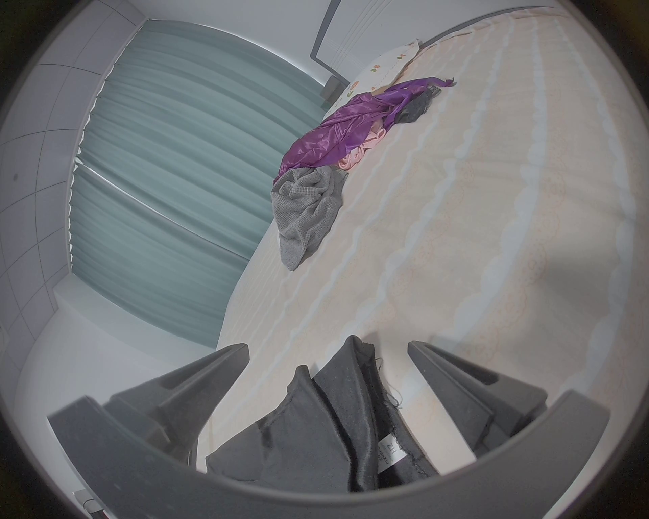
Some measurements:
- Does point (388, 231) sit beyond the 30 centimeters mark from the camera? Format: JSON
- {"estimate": false}
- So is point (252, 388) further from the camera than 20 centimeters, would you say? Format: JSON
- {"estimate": true}
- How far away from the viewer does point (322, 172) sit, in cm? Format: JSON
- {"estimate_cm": 34.0}
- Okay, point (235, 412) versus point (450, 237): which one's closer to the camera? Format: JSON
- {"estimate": "point (450, 237)"}
